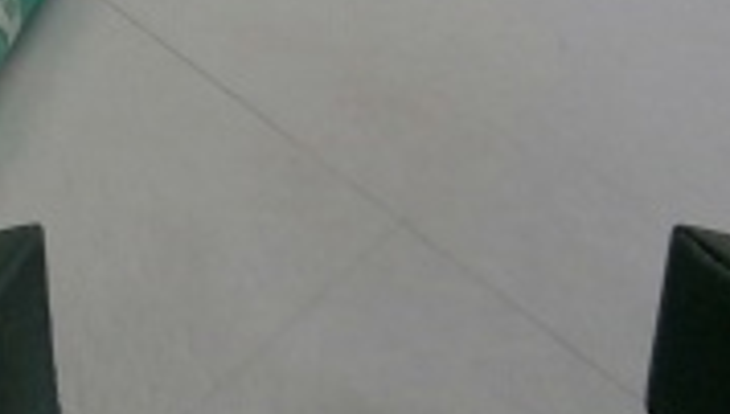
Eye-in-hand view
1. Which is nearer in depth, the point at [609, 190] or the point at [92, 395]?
point at [92, 395]
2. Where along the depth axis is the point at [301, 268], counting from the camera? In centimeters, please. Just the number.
17
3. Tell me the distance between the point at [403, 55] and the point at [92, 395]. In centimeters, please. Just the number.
10
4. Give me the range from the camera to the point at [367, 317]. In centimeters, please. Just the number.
16
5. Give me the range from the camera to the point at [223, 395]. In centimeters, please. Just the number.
15
